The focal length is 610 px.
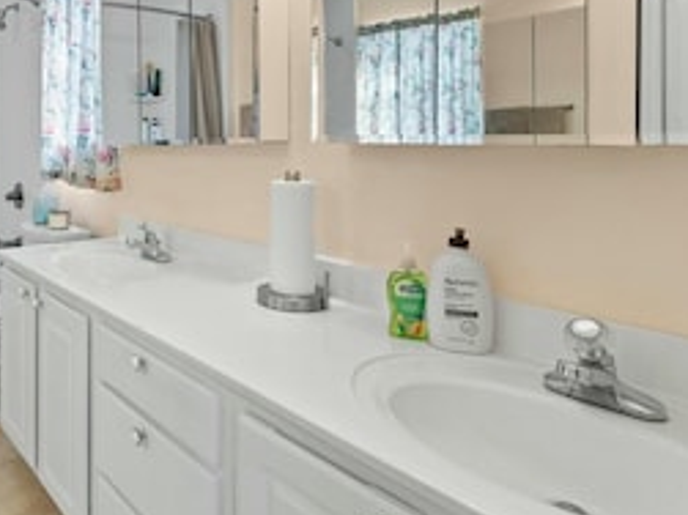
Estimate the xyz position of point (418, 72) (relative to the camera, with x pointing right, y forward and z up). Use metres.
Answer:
(0.14, 1.37, 0.40)

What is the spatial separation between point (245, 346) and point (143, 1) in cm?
137

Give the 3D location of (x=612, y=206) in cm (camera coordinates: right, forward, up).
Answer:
(40, 122, 10)

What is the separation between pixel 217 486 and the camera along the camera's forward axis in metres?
1.17

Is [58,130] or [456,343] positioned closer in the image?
[456,343]

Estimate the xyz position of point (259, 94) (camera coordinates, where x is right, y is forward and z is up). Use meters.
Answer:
(-0.24, 1.67, 0.45)

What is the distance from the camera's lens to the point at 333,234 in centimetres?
159

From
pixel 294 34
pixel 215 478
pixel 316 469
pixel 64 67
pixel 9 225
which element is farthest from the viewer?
pixel 9 225

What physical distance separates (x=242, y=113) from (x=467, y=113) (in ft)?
2.18

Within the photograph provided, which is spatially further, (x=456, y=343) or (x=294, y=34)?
(x=294, y=34)

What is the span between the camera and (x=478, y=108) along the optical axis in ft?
4.25

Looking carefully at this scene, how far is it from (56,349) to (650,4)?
151cm

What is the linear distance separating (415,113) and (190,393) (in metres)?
0.73

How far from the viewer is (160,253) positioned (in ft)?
6.48

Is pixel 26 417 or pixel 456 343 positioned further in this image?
pixel 26 417

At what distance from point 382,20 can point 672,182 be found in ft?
2.02

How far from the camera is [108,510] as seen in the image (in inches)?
58.5

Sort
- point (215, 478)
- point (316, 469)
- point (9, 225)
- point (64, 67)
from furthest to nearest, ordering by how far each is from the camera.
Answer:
point (9, 225)
point (64, 67)
point (215, 478)
point (316, 469)

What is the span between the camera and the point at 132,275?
1.80m

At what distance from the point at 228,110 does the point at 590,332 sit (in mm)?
1051

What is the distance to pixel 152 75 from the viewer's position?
6.50ft

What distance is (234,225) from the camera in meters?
1.84

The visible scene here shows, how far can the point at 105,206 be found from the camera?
2392mm
